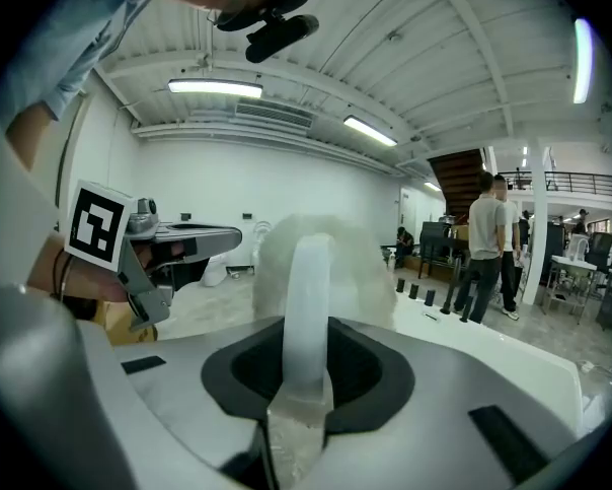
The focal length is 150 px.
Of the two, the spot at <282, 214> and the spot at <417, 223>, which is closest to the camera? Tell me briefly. The spot at <282, 214>, by the look of it.
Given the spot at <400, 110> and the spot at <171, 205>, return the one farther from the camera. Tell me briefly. The spot at <171, 205>, it's more distant.
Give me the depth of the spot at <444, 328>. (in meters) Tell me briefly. Around 0.52 metres.
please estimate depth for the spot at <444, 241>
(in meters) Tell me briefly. 2.19 metres, roughly.
